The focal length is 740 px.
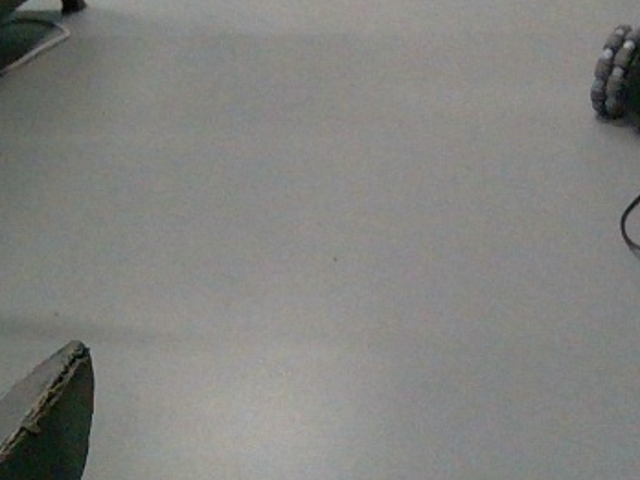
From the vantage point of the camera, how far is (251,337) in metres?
0.856

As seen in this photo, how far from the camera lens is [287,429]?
750mm

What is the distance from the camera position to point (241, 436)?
29.27 inches

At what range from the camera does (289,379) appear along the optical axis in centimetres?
80.1
